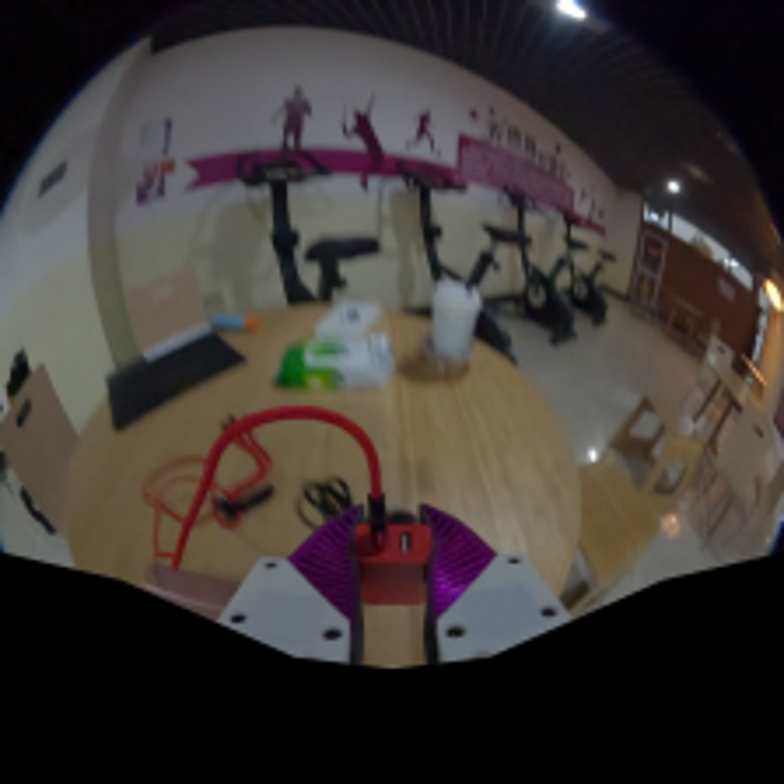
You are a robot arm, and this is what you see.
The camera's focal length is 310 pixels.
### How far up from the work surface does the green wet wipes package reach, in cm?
4.6 cm.

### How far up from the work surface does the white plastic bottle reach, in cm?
15.4 cm.

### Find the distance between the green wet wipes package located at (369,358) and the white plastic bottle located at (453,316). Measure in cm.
16.1 cm.

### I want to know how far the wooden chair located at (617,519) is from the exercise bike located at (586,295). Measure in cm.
387.1 cm.

